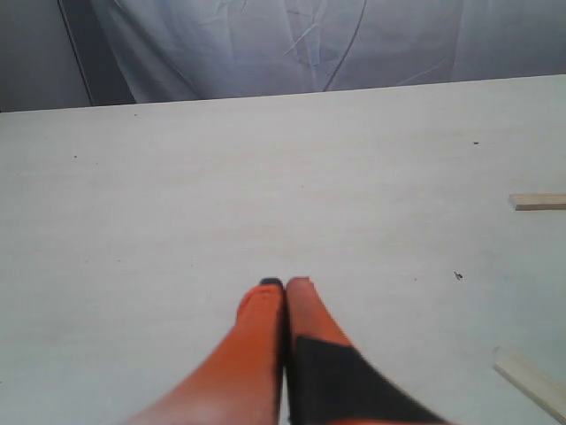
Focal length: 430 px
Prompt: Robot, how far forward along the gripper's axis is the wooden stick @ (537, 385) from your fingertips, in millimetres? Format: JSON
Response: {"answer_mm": 111}

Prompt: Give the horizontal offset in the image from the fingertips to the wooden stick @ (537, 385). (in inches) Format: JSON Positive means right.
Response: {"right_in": 6}

